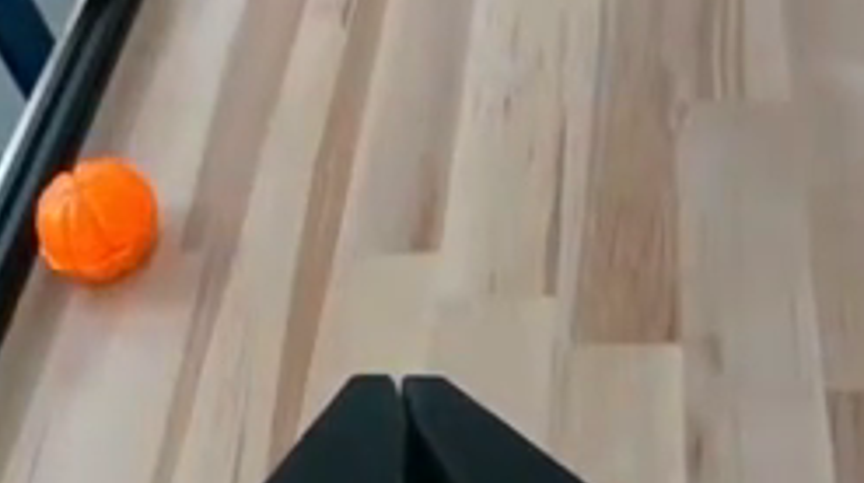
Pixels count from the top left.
If the fingers spread to 0.021 metres, is the orange produce narrow enough for them? (yes/no)
No.

The camera is staying still. Which way should the orange produce move so it's centred from side to side in the photo?
Right.

